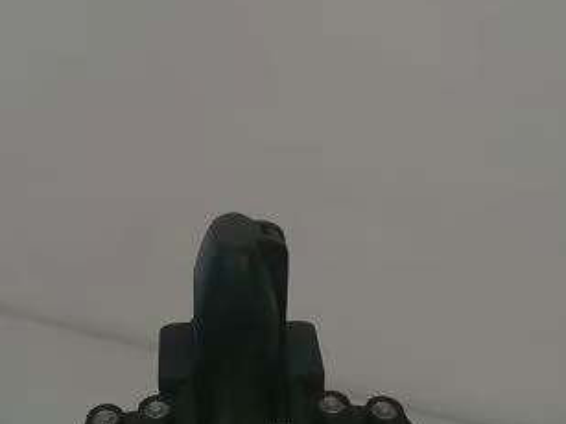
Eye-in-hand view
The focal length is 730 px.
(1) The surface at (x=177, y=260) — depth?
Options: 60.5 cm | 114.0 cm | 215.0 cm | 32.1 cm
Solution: 60.5 cm
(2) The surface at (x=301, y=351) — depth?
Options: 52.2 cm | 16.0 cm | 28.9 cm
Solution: 16.0 cm
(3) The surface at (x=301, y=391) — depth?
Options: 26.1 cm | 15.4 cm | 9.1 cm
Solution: 15.4 cm
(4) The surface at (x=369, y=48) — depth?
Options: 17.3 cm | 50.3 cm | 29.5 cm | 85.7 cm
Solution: 50.3 cm
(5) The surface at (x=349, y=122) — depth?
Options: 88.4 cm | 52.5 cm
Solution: 52.5 cm
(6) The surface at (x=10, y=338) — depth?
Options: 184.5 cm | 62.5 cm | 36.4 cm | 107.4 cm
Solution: 62.5 cm
